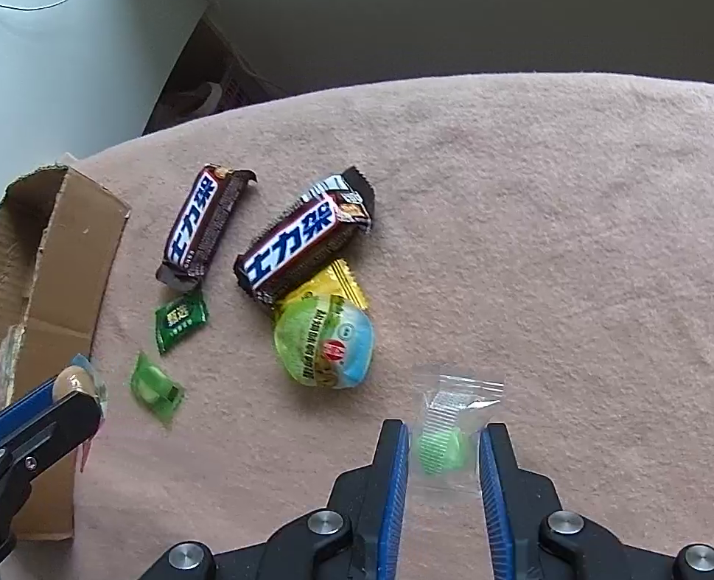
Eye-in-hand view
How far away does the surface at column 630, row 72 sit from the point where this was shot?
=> 62.6 centimetres
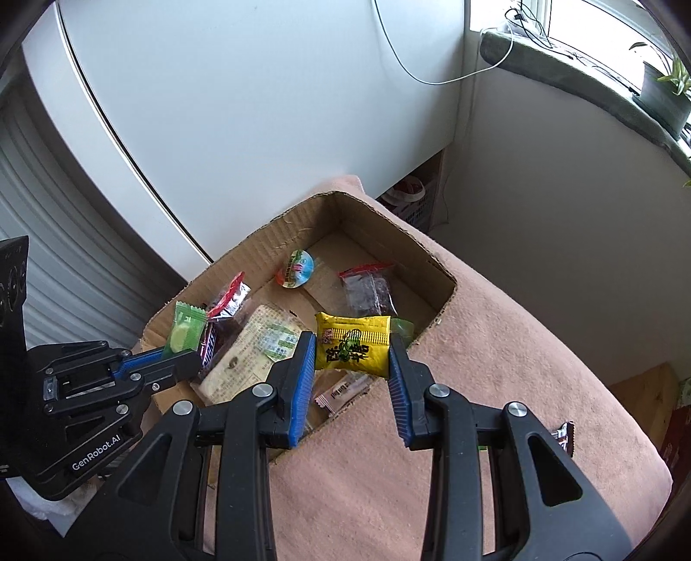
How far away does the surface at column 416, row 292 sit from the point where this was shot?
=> 25.6 centimetres
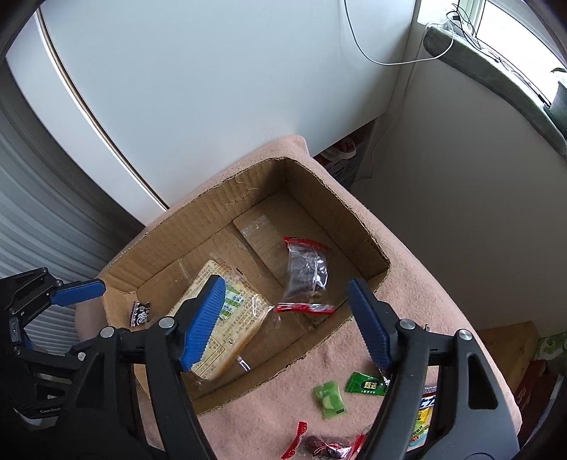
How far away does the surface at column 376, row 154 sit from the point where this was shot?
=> 70.4 centimetres
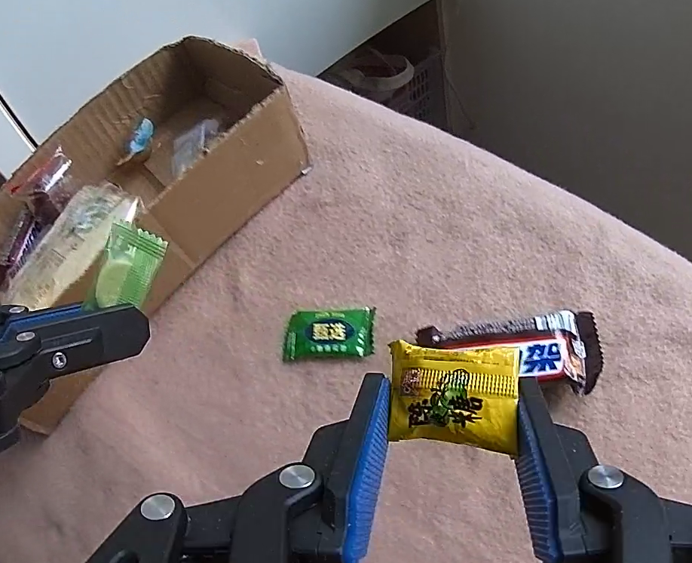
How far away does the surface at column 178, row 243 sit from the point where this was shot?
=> 24.4 centimetres
